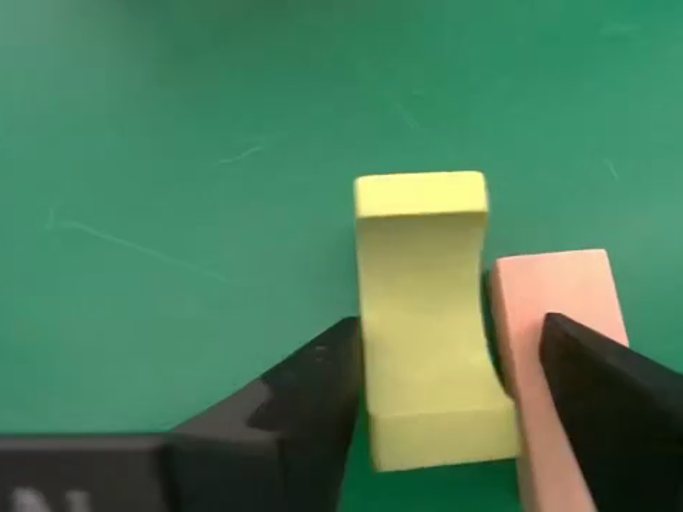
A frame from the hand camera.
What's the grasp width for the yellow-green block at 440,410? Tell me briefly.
Close to 2.6 centimetres.

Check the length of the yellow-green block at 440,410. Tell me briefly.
close to 6.1 centimetres

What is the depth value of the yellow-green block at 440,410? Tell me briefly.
Its depth is about 9.3 centimetres.

